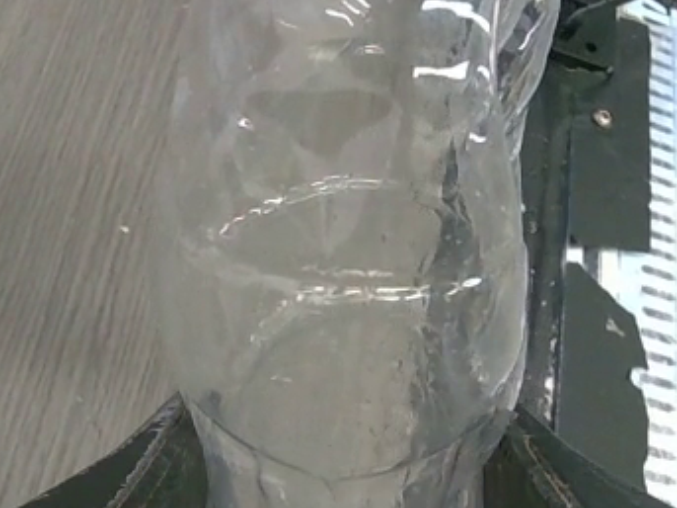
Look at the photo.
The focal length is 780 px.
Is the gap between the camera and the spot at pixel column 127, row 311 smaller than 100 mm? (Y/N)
N
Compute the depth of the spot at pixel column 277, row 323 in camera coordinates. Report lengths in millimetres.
96
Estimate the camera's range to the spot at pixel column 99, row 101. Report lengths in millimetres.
330
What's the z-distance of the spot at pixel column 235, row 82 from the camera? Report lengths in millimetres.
95
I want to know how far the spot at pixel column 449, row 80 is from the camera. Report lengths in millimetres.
95
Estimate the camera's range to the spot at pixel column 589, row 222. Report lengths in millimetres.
366
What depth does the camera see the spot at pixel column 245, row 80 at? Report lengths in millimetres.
95
